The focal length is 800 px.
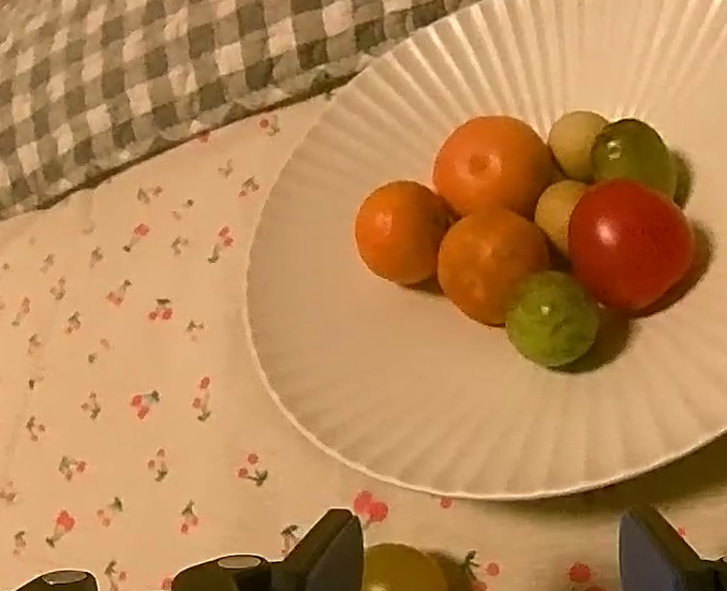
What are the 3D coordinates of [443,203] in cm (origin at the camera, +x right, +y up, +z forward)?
(2.7, 3.1, 26.9)

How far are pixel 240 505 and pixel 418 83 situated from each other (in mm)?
179

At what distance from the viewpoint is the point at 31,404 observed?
1.252ft

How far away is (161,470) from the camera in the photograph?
312 millimetres

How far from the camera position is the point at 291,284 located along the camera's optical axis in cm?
28.2

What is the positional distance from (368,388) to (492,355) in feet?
0.135

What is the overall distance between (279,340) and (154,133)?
0.215m

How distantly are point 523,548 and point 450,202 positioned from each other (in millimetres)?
119

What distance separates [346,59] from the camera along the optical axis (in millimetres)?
378

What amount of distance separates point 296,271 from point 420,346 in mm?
55

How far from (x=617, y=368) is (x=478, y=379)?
0.146ft

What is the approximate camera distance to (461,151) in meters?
0.272

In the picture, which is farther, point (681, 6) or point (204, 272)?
point (204, 272)

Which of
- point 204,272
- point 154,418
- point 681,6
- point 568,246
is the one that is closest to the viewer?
point 568,246

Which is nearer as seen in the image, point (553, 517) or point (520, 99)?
point (553, 517)

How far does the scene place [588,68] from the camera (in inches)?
11.46

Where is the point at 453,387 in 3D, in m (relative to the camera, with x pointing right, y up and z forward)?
(0.027, -0.028, 0.246)

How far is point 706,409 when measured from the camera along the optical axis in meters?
0.184

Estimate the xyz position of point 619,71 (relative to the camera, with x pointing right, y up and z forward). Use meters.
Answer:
(0.094, 0.086, 0.282)

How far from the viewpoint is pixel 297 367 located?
0.255 meters

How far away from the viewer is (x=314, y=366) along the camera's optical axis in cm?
25.7

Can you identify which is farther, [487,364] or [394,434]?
[487,364]

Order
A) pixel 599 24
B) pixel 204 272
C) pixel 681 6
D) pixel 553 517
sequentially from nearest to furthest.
pixel 553 517
pixel 681 6
pixel 599 24
pixel 204 272
